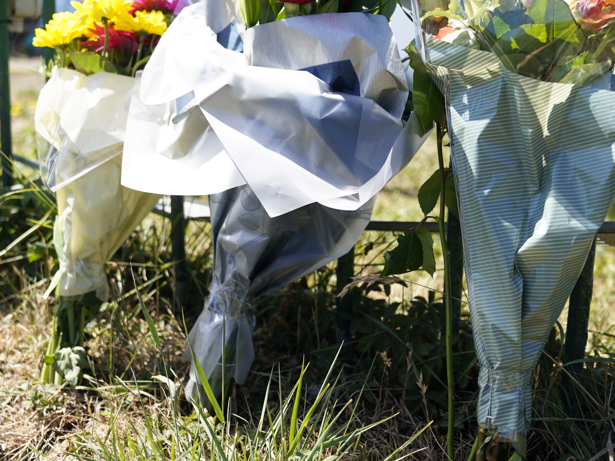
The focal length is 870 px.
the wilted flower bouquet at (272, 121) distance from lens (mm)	870
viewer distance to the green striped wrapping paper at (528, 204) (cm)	78.4
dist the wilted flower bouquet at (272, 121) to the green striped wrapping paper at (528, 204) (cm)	26.1
